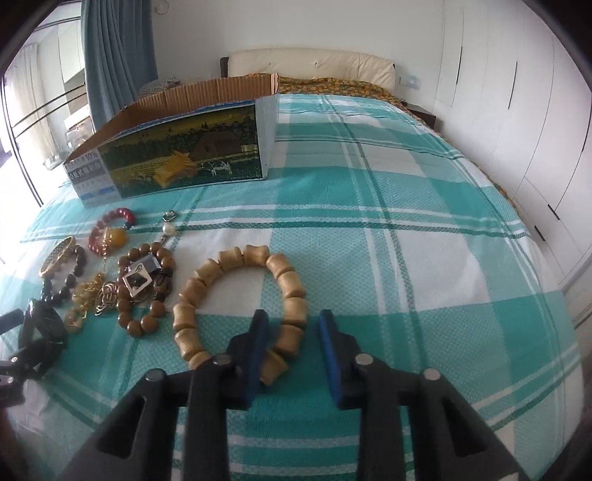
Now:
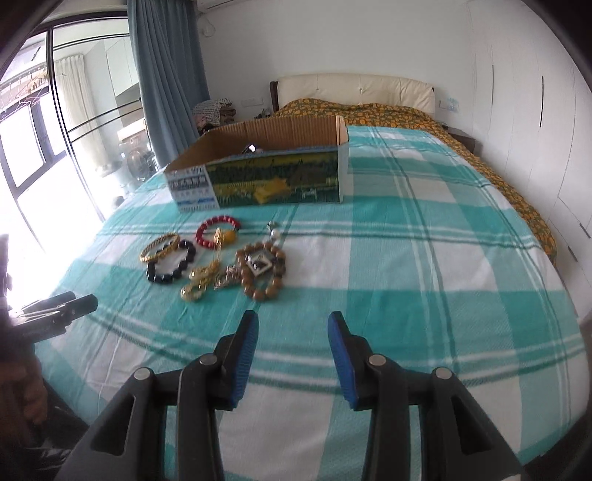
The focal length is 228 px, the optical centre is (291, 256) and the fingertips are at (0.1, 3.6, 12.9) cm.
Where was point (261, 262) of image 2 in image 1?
[140, 276]
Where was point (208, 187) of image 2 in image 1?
[105, 174]
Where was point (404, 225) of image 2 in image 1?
[354, 206]
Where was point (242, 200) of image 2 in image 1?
[142, 186]
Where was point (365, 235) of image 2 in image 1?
[293, 223]
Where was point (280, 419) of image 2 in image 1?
out of view
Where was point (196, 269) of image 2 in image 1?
[79, 287]
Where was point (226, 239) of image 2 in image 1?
[113, 241]
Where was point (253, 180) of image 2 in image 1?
[151, 159]
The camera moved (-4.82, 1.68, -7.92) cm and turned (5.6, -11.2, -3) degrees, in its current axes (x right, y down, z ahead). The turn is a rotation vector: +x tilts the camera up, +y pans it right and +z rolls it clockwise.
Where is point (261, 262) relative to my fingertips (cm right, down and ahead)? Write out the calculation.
Same point in image 1: (140, 276)
Lens distortion: too large to triangulate
Estimated depth ≈ 22.7 cm
Right of the camera = (x - centre x) × depth / focal length = (261 - 291) × 22.7 / 228 = -3.0 cm
Down from the camera = (y - centre y) × depth / focal length = (262 - 256) × 22.7 / 228 = 0.6 cm
From the fingertips = (right, down, depth) - fingertips = (-3.0, 0.6, 22.7) - (0.1, 3.6, 12.9) = (-3.1, -3.0, 9.8) cm
Between the fingers? no
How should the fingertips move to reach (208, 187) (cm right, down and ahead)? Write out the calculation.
Same point in image 1: (105, 174)
Lens distortion: too large to triangulate
Estimated depth ≈ 31.4 cm
Right of the camera ≈ -12.5 cm
Down from the camera ≈ -10.3 cm
From the fingertips = (right, down, depth) - fingertips = (-12.5, -10.3, 31.4) - (0.1, 3.6, 12.9) = (-12.6, -13.9, 18.5) cm
Between the fingers? no
